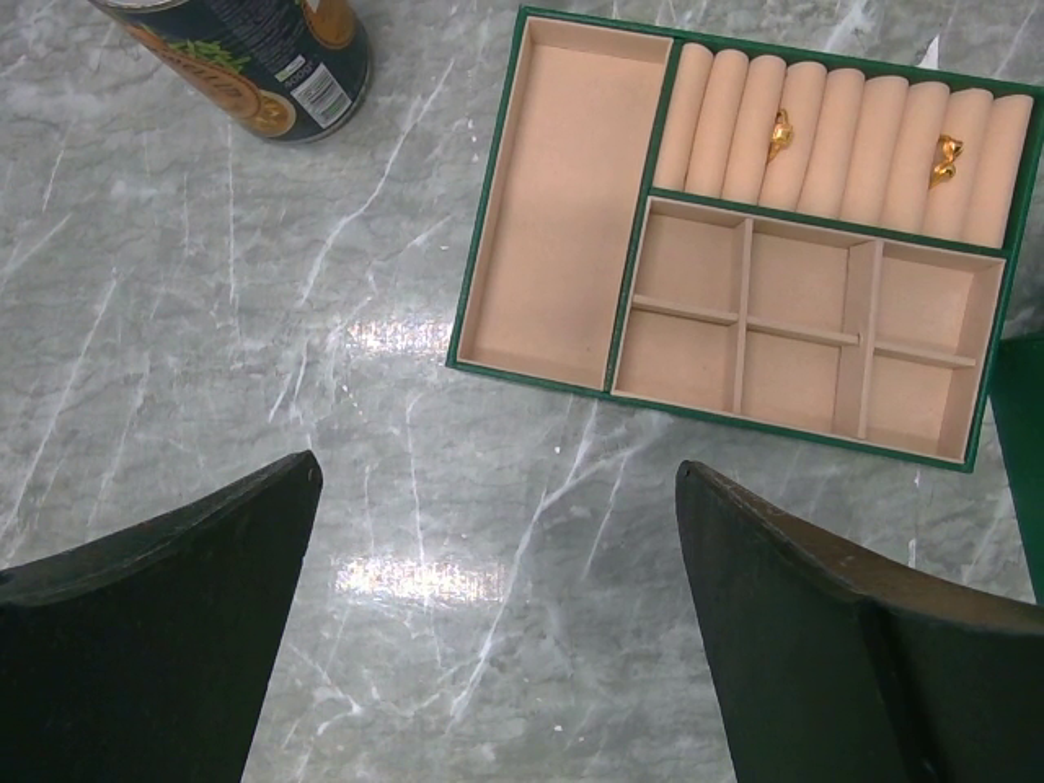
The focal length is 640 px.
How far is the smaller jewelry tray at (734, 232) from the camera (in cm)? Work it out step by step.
Real size ≈ 21.4 cm
Edge pixels: (487, 176), (1010, 281)
Apparent size = √((1010 - 487)² + (281 - 176)²) = 533 px
Depth = focal length · real size / apparent size = 640 · 21.4 / 533 = 25.7 cm
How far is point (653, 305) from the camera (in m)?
0.266
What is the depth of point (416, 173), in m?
0.292
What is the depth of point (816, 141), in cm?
26.0
